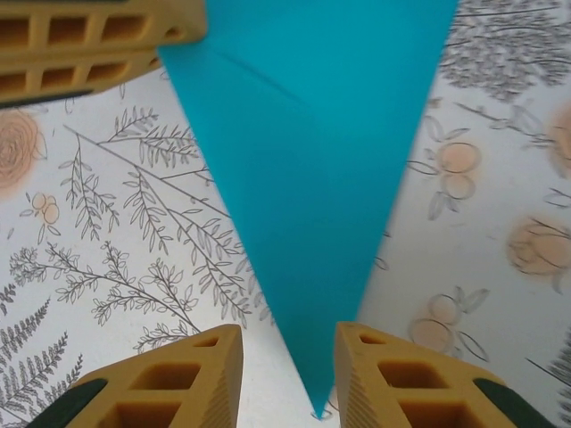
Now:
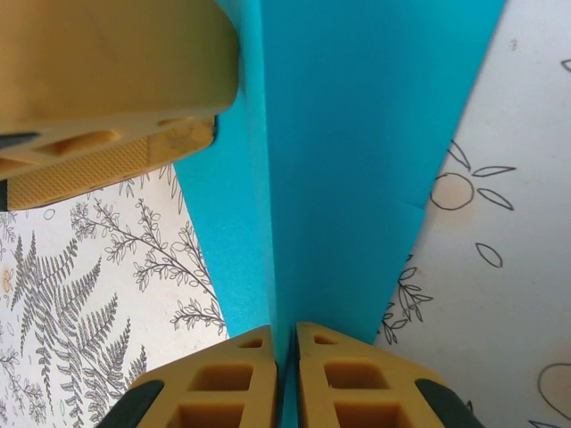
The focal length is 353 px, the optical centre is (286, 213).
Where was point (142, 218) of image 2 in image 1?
[107, 258]
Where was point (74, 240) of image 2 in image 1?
[12, 285]
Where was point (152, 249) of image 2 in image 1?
[117, 284]
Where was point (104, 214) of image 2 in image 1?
[60, 257]
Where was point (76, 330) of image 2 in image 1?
[0, 382]
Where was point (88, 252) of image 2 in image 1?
[32, 296]
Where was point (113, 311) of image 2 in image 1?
[60, 351]
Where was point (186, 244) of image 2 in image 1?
[155, 277]
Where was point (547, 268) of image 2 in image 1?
[409, 268]
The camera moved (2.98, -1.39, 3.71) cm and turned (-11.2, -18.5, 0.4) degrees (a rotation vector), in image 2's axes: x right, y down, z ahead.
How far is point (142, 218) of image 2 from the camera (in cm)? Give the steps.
Same point in image 1: (107, 258)
Lens distortion: small
Without the rotation = (107, 258) rotated by (11.2, 18.5, -0.4) degrees = (235, 188)
Parallax in x = 235 - 142 = 93 px
Pixels from centre = 235 - 286 = -51 px
Depth = (focal length × move right - pixels from centre × move ahead) / parallax = (353 × 2.98 - (-51) × 3.71) / 93 = (1051.94 - (-189.21)) / 93 = 1241.15 / 93 = 13.3 cm
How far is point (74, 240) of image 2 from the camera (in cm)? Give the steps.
Same point in image 1: (12, 285)
Lens distortion: small
Without the rotation = (12, 285) rotated by (11.2, 18.5, -0.4) degrees = (166, 210)
Parallax in x = 166 - 74 = 92 px
Pixels from centre = 166 - 286 = -120 px
Depth = (focal length × move right - pixels from centre × move ahead) / parallax = (353 × 2.98 - (-120) × 3.71) / 92 = (1051.94 - (-445.2)) / 92 = 1497.14 / 92 = 16.3 cm
